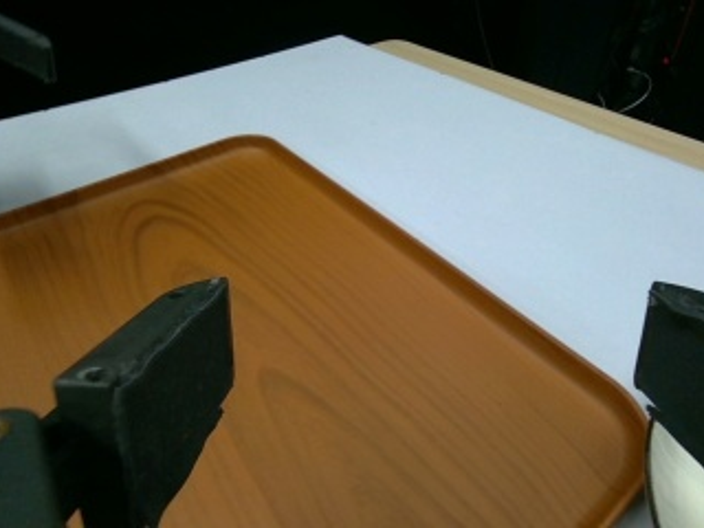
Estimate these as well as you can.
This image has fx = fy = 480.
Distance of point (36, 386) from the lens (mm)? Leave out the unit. 251
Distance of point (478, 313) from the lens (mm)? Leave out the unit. 258
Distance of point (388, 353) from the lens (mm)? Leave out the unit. 245
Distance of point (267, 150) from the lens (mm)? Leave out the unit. 413
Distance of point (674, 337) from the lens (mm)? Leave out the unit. 79
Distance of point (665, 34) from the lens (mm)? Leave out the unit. 1477
